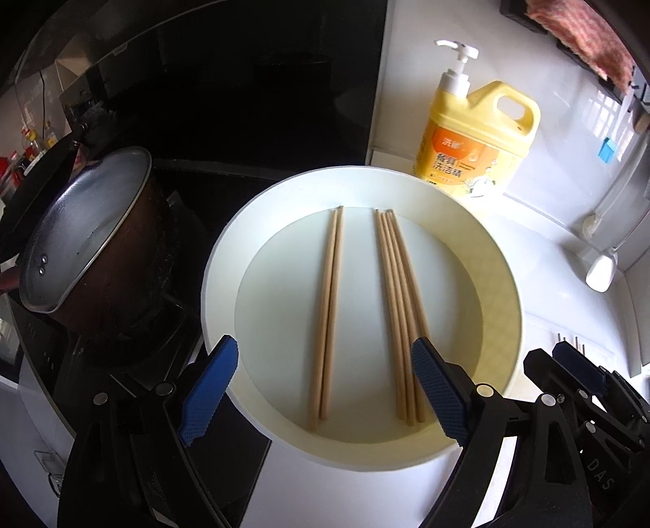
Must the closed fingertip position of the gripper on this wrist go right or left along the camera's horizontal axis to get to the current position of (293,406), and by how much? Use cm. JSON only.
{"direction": "left", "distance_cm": 2.6}

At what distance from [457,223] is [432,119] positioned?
12.7 centimetres

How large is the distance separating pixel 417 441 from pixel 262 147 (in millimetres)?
403

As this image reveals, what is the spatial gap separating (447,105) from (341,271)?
0.726 feet

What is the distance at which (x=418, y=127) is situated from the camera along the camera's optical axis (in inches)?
12.38

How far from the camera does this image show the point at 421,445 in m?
0.14

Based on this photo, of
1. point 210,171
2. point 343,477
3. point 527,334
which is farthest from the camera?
point 210,171

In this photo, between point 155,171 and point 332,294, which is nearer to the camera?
point 332,294

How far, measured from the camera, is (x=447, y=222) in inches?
10.49

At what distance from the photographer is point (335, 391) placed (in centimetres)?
19.4

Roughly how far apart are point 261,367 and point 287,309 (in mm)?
60

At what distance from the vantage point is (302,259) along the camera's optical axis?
0.26 m

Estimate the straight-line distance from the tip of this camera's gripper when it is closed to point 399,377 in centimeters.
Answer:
11.0

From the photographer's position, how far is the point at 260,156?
0.35 meters

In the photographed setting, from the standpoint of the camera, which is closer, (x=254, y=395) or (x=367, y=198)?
(x=254, y=395)

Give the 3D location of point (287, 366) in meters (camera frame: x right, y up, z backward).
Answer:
(-0.033, -0.082, -0.204)

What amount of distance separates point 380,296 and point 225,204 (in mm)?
256

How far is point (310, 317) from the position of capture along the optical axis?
229 millimetres

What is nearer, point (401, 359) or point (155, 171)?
point (401, 359)

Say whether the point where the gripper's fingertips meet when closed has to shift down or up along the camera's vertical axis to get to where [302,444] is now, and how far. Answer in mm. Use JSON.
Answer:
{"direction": "down", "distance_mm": 80}

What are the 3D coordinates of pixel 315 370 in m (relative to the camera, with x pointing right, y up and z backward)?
(-0.008, -0.084, -0.202)

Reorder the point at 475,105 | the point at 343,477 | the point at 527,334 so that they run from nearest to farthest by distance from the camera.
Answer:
the point at 343,477, the point at 475,105, the point at 527,334

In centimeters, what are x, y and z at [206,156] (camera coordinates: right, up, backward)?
(-20.9, 20.3, -36.9)

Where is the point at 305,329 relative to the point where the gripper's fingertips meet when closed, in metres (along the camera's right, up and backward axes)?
(-0.018, -0.018, -0.092)

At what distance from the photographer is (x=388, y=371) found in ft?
0.67

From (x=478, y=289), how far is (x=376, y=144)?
27.3 cm

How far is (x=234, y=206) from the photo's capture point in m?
0.34
